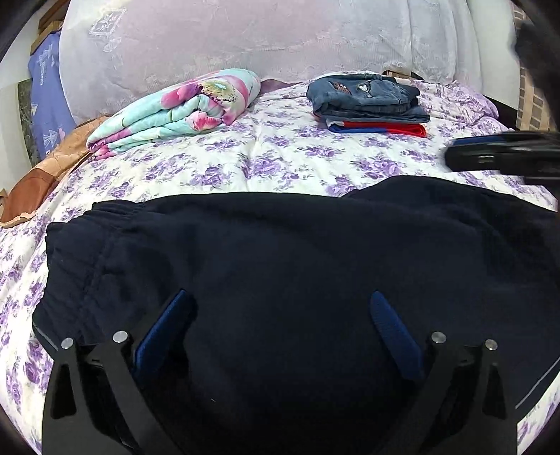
Q: From the camera's point of view, is the purple floral cover at pixel <275, 157> or the rolled floral blanket at pixel <174, 107> farther away? Answer in JSON.
A: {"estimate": "rolled floral blanket"}
Q: please estimate depth for the dark navy pants at pixel <281, 267>
Give it in cm. Round it. Answer in JSON.
A: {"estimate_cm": 11}
Q: What's farther from the viewpoint: pixel <333, 371> or pixel <458, 256>? Answer in JSON.
A: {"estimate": "pixel <458, 256>"}
Q: At what distance from the camera does pixel <364, 228> appear in cm? Round it. Answer in JSON.
A: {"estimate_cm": 12}
Q: farther from camera: pixel <132, 301> or pixel <361, 233>? Answer in JSON.
A: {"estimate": "pixel <361, 233>"}
